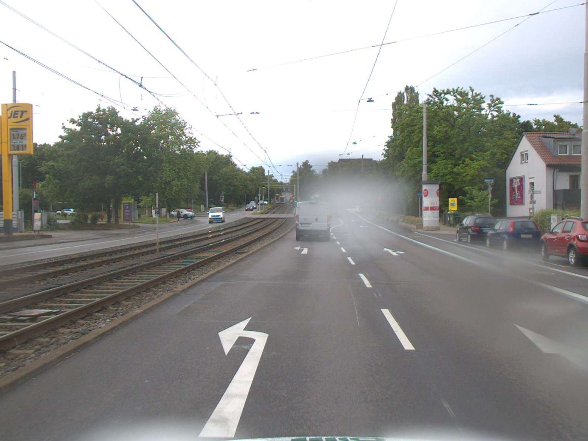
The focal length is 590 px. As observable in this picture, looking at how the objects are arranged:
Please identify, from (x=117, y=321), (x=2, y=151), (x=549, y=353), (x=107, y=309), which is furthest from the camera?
(x=2, y=151)

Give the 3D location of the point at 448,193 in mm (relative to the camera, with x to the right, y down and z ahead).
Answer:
(18096, -3045, 68859)

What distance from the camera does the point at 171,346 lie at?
7152mm

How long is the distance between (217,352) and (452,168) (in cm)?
6160

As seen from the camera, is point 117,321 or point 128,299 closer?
point 117,321

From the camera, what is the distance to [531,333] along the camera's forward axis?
8043 mm

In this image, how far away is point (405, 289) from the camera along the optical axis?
12.7m

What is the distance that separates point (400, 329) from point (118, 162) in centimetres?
5507

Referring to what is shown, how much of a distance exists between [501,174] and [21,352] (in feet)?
202

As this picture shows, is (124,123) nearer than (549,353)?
No

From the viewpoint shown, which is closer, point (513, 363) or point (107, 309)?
point (513, 363)

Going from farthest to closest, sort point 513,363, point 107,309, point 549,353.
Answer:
1. point 107,309
2. point 549,353
3. point 513,363

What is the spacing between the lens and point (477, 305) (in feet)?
34.6

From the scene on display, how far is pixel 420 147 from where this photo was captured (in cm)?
6648

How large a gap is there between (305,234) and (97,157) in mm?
35758

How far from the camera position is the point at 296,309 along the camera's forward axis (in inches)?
397

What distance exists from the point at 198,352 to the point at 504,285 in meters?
9.15

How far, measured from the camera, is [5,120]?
124 ft

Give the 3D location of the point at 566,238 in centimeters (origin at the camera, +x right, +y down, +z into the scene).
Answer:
(950, 60, 2047)

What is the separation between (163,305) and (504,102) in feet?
196

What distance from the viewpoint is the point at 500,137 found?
62.4m

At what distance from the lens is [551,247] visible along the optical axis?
71.9ft

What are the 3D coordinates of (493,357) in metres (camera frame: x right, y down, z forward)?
(2.23, 1.46, 6.62)
